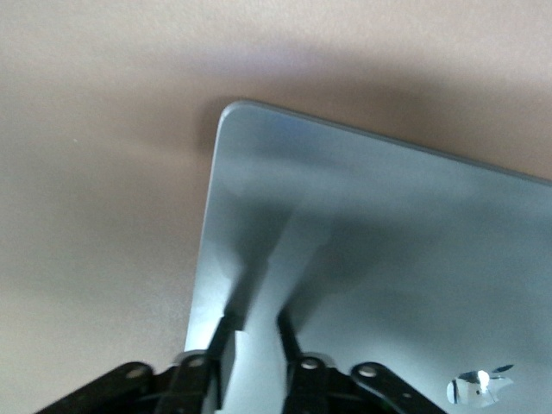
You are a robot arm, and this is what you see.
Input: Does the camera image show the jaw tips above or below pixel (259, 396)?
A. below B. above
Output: B
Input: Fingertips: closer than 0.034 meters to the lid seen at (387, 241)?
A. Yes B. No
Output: B
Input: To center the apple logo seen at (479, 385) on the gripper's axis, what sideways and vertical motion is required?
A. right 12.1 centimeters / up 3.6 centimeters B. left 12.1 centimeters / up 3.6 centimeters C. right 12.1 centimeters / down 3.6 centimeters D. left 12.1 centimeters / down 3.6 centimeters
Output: C
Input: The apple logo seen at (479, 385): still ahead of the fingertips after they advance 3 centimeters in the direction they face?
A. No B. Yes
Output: A
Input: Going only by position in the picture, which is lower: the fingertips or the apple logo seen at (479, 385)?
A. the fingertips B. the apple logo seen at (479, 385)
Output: B
